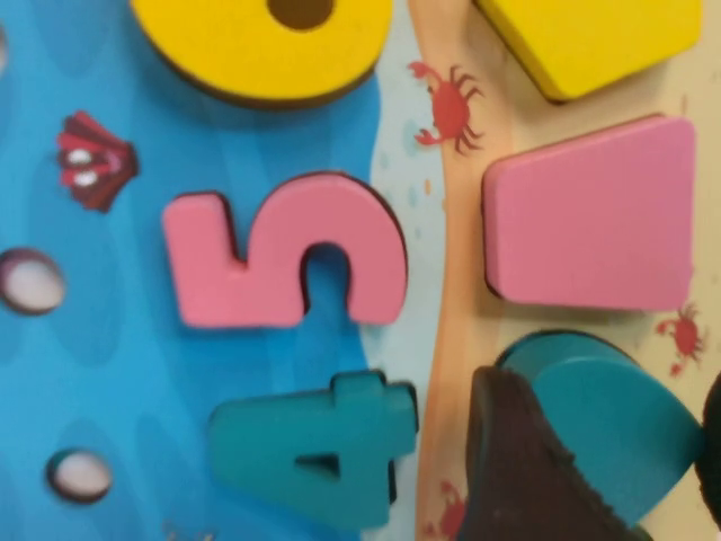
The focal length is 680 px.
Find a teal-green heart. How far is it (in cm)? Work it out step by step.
Position in the image: (614, 423)
Opposite edges: (535, 334), (674, 486)
Span in pixels = √((674 − 535)² + (486 − 334)²) = 206 px
Real span ≈ 3.5 cm
Distance from the camera = focal length × real span / span in pixels = 680 × 3.5 / 206 = 11.6 cm
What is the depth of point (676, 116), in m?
0.112
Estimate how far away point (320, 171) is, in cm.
11.0
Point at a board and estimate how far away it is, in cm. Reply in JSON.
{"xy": [136, 373], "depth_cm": 12.1}
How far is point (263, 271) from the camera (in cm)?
10.8
